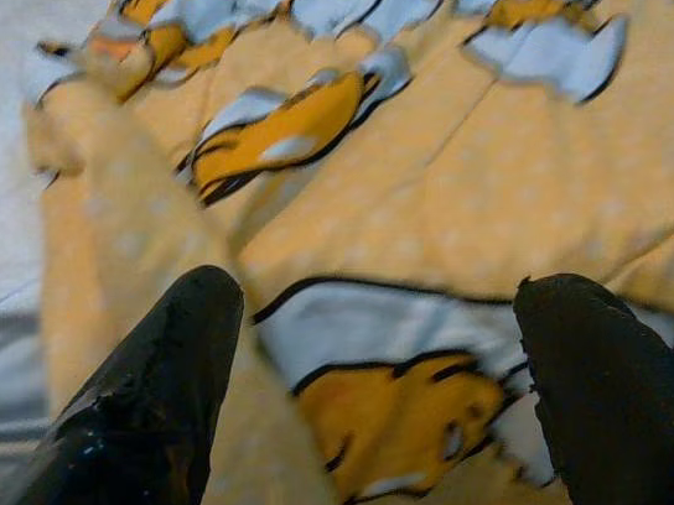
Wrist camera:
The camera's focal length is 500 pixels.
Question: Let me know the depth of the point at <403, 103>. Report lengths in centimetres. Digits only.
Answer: 36.6

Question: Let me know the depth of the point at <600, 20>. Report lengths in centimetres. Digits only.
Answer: 42.3

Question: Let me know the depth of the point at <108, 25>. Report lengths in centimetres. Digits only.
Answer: 56.4

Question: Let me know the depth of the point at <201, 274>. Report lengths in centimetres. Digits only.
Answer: 9.7

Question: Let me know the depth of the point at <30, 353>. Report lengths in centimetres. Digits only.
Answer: 31.6

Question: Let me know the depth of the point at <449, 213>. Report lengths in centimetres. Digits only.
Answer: 28.6

